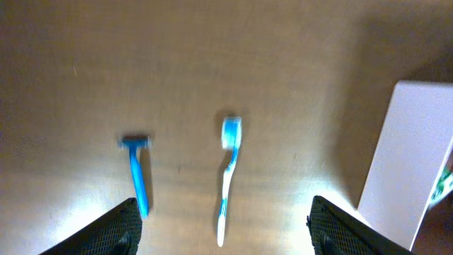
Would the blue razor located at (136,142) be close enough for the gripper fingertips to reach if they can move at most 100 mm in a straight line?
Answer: No.
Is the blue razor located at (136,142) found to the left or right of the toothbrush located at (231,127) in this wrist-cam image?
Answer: Left.
